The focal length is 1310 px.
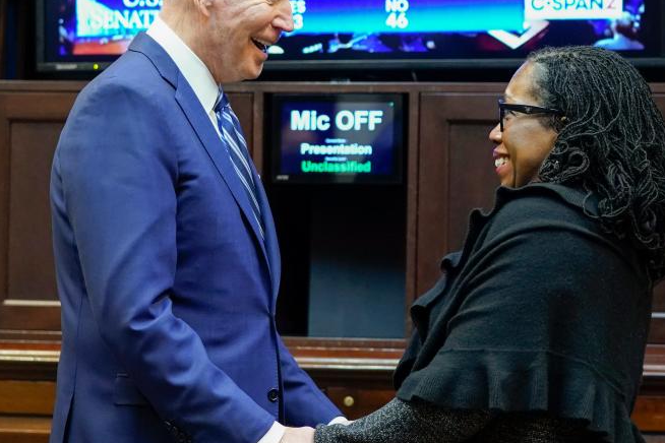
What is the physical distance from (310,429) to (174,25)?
746 mm

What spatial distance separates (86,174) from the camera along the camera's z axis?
2.06 meters

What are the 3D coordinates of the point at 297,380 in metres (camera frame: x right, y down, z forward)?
(-0.07, 0.30, 2.51)

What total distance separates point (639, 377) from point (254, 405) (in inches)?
24.7

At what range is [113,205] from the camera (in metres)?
2.04

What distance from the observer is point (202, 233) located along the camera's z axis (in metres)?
2.14

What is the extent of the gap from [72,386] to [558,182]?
865 millimetres

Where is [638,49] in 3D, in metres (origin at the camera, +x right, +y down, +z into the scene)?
(0.91, -0.51, 3.85)

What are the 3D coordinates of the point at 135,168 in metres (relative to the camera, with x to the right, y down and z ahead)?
(-0.31, -0.08, 2.06)

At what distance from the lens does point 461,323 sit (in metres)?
2.03

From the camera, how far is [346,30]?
4035 millimetres

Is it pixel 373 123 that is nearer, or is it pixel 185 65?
pixel 185 65

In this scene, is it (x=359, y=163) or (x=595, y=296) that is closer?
(x=595, y=296)

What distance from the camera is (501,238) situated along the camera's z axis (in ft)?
6.59

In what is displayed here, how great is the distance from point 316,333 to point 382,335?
0.20 m

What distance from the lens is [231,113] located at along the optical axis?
99.0 inches

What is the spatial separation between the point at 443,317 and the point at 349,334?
2010mm

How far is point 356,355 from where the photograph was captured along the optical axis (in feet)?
12.3

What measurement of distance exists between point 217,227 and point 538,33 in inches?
80.6

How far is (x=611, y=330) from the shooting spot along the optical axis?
2007mm

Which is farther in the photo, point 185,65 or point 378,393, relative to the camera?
point 378,393
